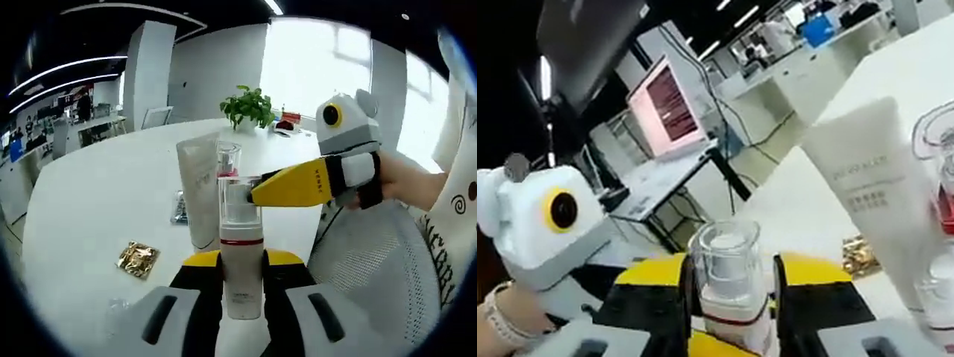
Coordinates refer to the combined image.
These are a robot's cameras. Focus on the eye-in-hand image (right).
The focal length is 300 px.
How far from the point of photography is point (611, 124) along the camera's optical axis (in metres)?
4.931

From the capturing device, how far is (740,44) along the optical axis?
473.8 cm

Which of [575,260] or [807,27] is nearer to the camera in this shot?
[575,260]

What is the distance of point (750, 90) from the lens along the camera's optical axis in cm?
350.8

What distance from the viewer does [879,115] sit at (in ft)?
0.364

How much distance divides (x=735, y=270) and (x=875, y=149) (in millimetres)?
81

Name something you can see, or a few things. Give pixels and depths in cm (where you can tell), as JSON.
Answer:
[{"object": "tube", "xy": [866, 173], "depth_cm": 13.1}, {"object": "small clear-capped bottle", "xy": [947, 299]}]

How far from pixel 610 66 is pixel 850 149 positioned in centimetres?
70.3

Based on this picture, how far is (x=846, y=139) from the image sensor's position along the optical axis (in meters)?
0.129

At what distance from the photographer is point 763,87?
3527mm

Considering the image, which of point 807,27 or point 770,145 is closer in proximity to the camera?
point 807,27

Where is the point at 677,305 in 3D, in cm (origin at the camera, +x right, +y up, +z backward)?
(-1.1, -3.7, -8.0)

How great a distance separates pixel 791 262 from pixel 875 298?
19.4cm

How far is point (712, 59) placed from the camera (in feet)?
16.231

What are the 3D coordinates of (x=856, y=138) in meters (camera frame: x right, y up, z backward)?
(0.064, 0.017, -0.125)

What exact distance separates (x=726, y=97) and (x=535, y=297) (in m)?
3.651

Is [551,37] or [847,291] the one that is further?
[551,37]

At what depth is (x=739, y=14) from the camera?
15.058 ft
